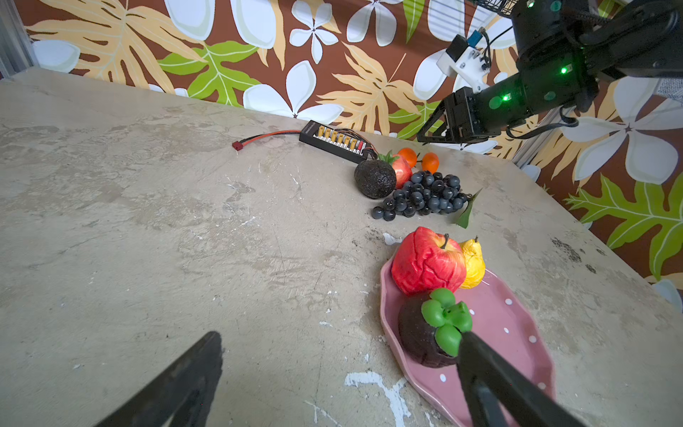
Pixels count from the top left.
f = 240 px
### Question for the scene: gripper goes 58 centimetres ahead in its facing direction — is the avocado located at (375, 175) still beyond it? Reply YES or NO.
NO

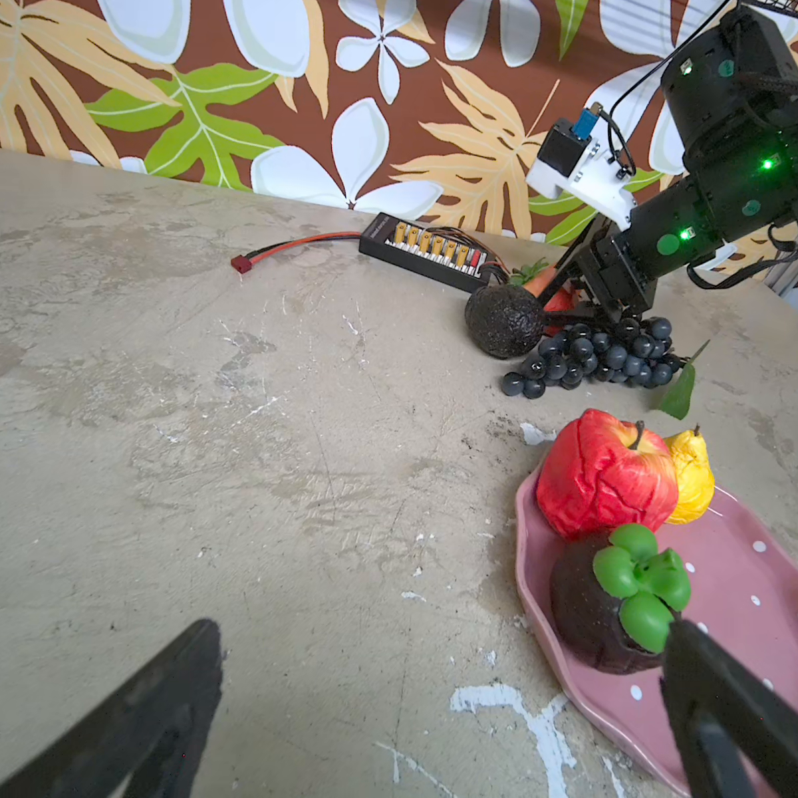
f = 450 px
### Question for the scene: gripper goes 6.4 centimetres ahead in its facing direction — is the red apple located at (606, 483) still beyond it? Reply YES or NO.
YES

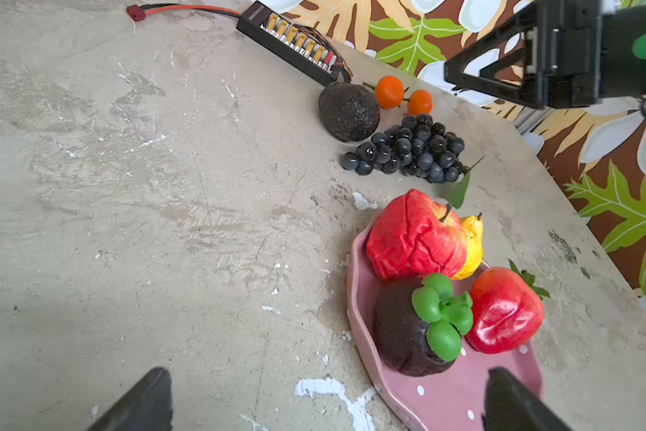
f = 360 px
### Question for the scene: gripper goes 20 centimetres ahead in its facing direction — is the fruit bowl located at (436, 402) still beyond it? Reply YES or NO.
NO

